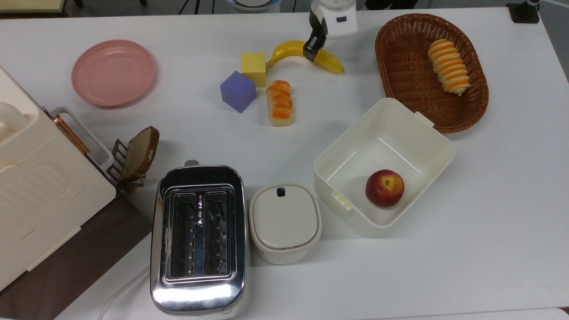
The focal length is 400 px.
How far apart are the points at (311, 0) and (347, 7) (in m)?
0.077
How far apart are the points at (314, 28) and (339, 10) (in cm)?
9.4
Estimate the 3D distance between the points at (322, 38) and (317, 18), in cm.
7.7
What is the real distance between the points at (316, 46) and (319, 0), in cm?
15.9
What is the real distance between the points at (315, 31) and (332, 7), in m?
0.102
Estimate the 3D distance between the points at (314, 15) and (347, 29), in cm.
9.1
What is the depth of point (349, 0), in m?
0.774
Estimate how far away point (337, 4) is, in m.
0.773
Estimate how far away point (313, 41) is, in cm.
89.5
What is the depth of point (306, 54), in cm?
94.3
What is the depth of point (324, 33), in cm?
87.5
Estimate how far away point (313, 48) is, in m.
0.893
